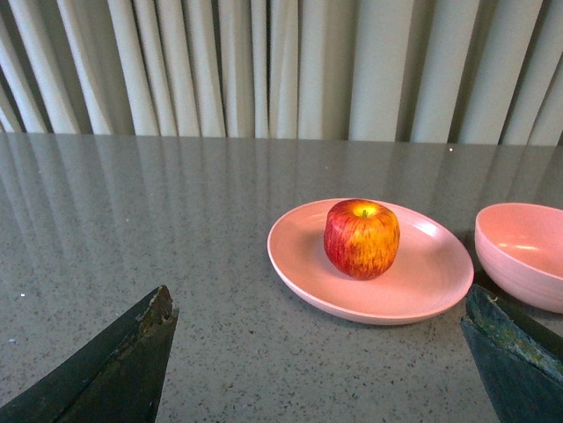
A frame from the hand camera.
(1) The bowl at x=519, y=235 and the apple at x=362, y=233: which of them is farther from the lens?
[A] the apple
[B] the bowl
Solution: [B]
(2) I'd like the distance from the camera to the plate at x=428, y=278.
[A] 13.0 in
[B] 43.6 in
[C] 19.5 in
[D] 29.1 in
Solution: [A]
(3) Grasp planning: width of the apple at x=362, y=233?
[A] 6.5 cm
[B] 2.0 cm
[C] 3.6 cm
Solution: [A]
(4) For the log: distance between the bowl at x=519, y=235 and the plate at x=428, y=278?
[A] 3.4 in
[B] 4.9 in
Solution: [B]
